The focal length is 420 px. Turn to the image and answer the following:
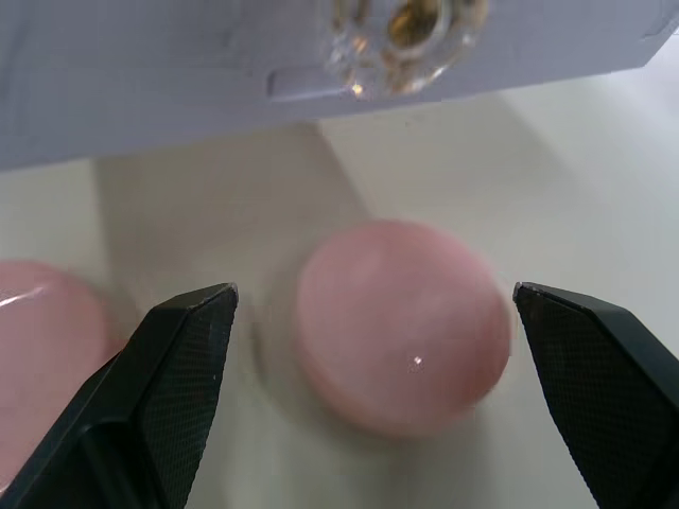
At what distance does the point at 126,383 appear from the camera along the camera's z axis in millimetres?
61

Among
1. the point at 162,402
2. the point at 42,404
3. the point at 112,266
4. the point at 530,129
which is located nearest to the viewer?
the point at 162,402

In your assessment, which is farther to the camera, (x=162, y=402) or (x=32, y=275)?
(x=32, y=275)

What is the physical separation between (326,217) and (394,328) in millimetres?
41

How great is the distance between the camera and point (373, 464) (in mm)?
91

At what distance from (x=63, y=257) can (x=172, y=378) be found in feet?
0.231

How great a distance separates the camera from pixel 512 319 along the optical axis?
4.21 inches

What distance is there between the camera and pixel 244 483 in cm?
8.7

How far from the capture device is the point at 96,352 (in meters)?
0.092

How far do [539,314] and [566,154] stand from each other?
0.316 ft

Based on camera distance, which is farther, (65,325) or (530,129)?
(530,129)

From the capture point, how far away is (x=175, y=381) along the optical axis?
66 millimetres

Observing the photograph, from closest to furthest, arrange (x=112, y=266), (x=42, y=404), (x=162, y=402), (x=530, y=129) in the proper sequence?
(x=162, y=402) → (x=42, y=404) → (x=112, y=266) → (x=530, y=129)

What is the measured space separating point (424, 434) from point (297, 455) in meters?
0.029

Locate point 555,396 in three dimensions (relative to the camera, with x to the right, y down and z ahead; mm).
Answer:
(43, 28, 82)

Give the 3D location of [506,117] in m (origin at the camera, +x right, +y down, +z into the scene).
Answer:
(0.067, -0.055, 0.167)

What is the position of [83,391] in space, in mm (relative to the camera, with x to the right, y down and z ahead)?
(-37, 20, 61)

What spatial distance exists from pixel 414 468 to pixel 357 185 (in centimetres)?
8.4

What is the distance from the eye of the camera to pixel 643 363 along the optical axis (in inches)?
2.44

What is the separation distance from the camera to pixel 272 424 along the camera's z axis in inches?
3.70

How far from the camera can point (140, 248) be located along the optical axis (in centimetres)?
11.7

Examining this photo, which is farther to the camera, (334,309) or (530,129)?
(530,129)

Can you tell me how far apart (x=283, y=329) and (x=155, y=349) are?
0.133ft
